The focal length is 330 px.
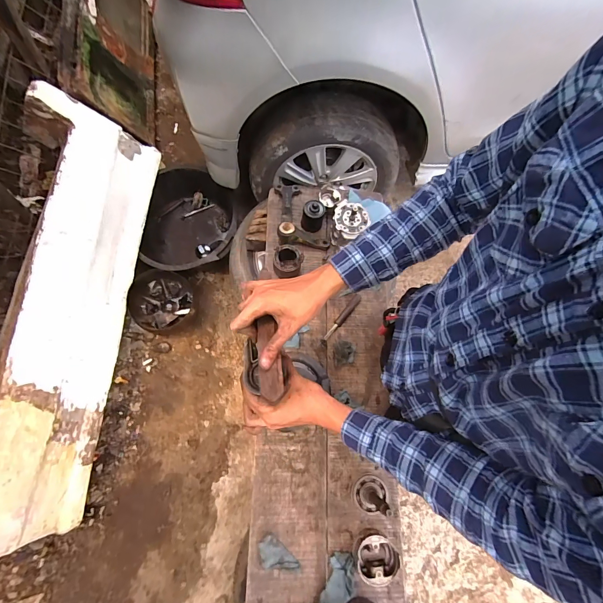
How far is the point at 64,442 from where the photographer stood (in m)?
1.014

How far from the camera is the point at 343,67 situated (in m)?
0.857

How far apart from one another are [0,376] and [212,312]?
26.05 inches

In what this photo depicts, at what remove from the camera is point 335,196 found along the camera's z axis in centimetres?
97.6

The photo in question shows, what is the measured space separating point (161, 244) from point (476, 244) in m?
1.391

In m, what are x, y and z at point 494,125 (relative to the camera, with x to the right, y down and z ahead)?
(0.637, -0.580, 1.088)

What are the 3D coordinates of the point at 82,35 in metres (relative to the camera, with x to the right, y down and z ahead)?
(-0.838, -1.023, 1.291)

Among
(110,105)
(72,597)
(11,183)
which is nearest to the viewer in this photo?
(72,597)

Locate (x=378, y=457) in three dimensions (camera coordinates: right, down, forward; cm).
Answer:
(9.4, 19.1, 41.0)

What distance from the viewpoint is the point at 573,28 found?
0.876 m

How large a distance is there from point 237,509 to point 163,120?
171.5 centimetres

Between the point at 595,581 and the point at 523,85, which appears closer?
the point at 595,581

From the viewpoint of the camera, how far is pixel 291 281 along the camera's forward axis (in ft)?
1.464

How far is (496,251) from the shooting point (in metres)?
0.312

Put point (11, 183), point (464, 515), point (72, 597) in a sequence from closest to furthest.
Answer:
point (464, 515)
point (72, 597)
point (11, 183)

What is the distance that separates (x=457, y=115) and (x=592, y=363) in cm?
111.6

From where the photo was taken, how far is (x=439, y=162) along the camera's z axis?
119.6cm

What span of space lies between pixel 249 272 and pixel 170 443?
2.274ft

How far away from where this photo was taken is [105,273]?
44.61 inches

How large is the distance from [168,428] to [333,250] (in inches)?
35.08

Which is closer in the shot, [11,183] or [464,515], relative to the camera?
[464,515]

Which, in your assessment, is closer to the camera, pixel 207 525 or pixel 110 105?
pixel 207 525

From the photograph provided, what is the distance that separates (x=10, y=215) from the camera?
1258 millimetres
